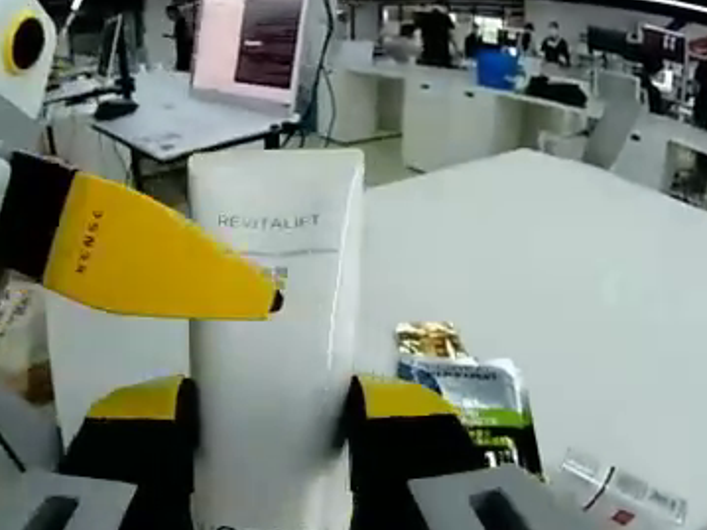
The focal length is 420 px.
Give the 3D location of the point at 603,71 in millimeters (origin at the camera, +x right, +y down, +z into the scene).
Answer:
(2127, -1412, 2694)

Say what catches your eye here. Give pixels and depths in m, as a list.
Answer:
- round white table (595, 294): 0.476 m

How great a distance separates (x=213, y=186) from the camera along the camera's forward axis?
107 millimetres

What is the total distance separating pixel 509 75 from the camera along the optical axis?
2.431m

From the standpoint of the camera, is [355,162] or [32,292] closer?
[355,162]

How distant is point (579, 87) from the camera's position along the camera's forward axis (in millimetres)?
2122

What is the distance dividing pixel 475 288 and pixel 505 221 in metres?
0.227

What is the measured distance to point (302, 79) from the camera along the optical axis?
0.633 metres

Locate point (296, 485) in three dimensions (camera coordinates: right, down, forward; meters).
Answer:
(-0.012, 0.059, 0.099)

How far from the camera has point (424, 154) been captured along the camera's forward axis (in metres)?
3.011

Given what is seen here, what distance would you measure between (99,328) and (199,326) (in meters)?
0.345

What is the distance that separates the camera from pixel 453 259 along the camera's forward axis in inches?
21.67

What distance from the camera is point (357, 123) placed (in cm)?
380.4

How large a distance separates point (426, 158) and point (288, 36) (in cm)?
251.7

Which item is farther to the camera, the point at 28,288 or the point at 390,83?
the point at 390,83

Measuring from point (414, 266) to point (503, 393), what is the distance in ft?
0.745

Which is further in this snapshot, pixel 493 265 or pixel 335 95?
pixel 335 95

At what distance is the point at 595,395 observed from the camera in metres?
0.332
